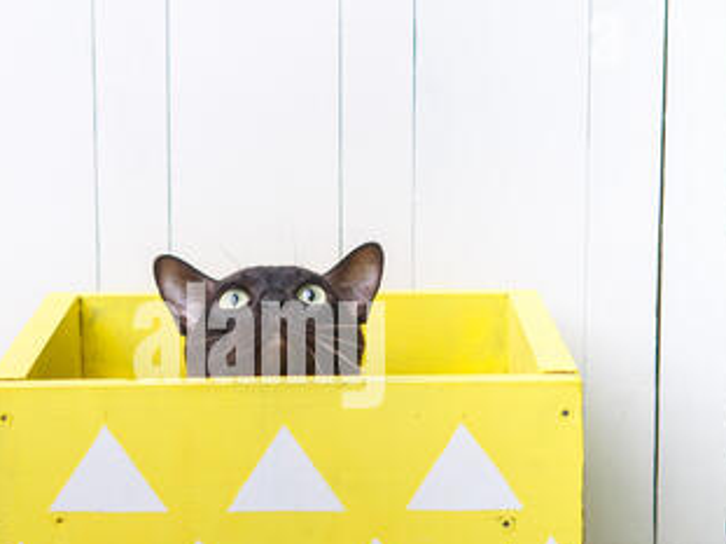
Need depth of the cat at pixel (x=274, y=316) from the camera. In m, please.

1.009 m

